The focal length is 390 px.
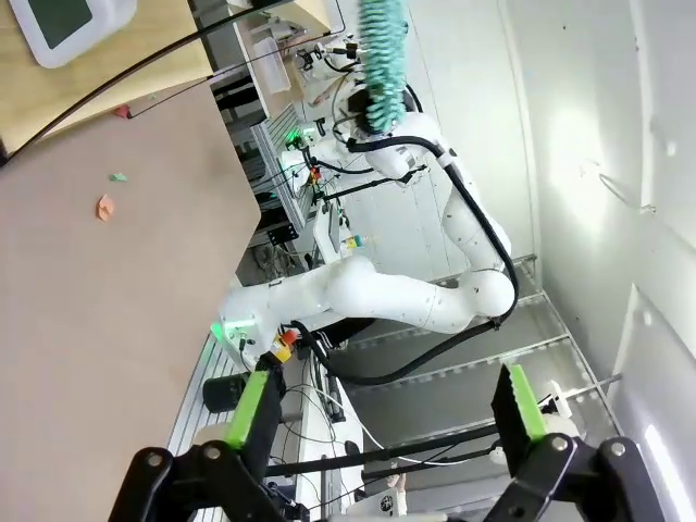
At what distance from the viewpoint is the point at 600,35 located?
162.6cm

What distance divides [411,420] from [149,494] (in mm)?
3345

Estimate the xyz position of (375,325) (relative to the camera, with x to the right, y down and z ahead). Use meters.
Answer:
(0.275, 0.612, 4.087)

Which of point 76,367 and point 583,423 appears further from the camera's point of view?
point 583,423

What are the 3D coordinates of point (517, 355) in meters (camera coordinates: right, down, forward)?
(1.472, 0.771, 3.193)

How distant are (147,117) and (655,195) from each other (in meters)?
2.33

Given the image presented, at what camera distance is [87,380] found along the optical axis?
351 mm

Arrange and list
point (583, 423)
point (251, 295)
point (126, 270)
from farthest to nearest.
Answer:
1. point (583, 423)
2. point (251, 295)
3. point (126, 270)

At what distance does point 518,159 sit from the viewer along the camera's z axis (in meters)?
3.47

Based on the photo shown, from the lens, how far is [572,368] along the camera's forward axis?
2.89 metres

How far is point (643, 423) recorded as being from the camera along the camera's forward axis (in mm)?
2211

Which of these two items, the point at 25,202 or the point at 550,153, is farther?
the point at 550,153

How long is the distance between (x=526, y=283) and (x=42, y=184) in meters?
4.27

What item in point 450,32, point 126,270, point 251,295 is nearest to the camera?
point 126,270

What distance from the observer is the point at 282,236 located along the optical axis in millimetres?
2077

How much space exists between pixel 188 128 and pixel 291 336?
25.63 inches

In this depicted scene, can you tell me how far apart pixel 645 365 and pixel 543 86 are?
7.445 ft

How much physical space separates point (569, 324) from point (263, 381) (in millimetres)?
4174

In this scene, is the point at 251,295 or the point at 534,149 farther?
the point at 534,149

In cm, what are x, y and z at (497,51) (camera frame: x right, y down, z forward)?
(128.9, -187.6, 291.2)

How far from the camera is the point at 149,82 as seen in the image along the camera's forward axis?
1.084ft

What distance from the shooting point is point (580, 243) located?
2924 millimetres

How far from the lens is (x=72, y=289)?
0.36 meters
